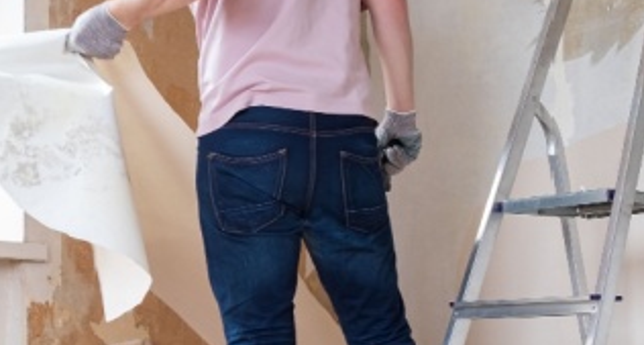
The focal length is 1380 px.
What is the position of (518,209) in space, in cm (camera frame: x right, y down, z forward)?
(35, 7, 245)

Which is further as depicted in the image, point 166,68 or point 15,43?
point 166,68

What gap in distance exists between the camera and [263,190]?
2.41 metres

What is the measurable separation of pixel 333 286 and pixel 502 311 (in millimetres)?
353

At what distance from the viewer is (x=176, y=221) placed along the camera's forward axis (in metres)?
2.94

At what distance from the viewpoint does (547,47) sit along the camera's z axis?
2662 millimetres

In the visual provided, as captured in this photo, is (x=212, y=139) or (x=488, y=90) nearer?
(x=212, y=139)

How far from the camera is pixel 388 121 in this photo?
8.66 feet

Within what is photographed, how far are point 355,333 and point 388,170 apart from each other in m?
0.34

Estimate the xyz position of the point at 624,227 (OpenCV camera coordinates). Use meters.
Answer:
(0.50, 0.09, 2.27)

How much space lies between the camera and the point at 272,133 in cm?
241

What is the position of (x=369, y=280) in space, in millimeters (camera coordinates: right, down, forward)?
(87, 196, 2497)

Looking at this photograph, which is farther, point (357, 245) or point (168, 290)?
point (168, 290)

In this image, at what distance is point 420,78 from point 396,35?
78 centimetres

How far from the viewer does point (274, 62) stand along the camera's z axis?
2.45 meters

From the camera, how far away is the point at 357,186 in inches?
97.7

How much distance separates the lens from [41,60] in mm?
2439

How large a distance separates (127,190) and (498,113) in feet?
3.72

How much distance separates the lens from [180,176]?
9.61 feet

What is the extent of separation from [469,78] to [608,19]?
415mm

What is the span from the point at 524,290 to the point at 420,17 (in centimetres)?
76
